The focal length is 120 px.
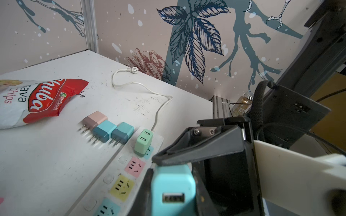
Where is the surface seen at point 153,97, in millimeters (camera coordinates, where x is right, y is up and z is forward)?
(-78, 30, 507)

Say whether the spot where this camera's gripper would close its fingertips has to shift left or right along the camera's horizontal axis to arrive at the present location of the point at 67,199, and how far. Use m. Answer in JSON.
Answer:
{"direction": "left", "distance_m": 0.191}

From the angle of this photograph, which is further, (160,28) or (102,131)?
(160,28)

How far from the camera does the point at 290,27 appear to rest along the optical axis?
0.438 meters

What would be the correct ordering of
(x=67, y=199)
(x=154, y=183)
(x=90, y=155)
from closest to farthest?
(x=154, y=183) < (x=67, y=199) < (x=90, y=155)

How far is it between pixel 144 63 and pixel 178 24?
0.861 feet

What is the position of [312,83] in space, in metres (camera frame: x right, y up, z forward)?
(0.210, 0.031, 0.182)

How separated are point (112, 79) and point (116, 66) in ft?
0.405

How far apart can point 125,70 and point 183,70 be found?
0.287m

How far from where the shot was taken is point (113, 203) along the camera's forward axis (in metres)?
0.213

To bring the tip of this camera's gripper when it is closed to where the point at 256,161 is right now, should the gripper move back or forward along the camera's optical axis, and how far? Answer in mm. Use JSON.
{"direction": "forward", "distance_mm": 27}

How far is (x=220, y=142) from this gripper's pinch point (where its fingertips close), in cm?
4.7

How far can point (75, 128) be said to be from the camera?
32.1 cm

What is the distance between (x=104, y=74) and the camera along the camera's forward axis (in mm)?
530

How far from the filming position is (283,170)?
100 millimetres

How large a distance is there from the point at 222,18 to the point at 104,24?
0.562 m

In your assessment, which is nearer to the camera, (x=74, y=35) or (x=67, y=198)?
(x=67, y=198)

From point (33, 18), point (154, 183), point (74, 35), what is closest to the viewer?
point (154, 183)

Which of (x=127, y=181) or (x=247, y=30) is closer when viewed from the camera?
(x=127, y=181)

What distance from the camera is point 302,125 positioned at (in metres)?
0.145

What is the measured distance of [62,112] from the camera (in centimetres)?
34.4

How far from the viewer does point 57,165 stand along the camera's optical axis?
25.5 centimetres

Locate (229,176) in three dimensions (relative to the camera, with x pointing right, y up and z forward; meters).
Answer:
(0.058, -0.068, 0.123)

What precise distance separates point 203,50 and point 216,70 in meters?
0.112

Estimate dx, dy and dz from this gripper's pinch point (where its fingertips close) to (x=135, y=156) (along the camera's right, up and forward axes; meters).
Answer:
(-0.083, -0.061, 0.187)

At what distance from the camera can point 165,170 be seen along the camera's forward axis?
0.076 metres

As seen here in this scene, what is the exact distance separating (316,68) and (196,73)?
1.517ft
